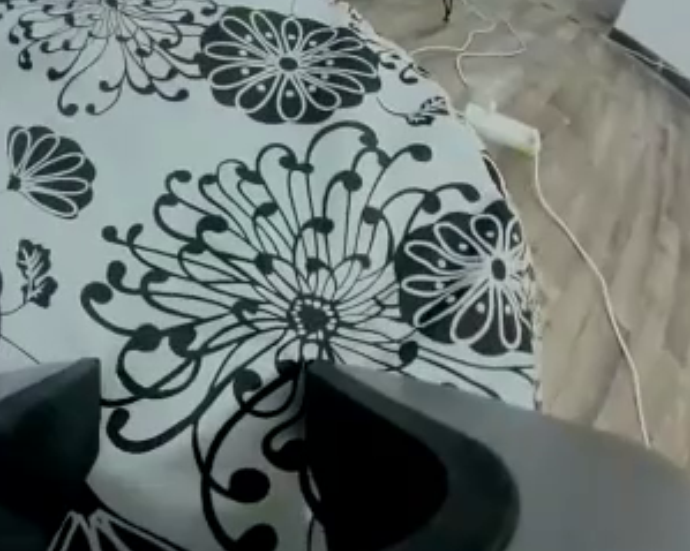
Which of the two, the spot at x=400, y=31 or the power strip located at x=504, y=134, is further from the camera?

The spot at x=400, y=31

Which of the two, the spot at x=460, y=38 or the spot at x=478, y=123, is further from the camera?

The spot at x=460, y=38

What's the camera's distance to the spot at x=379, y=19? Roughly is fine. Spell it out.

Four feet

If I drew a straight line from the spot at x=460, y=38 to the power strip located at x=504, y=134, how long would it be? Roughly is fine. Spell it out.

Two feet

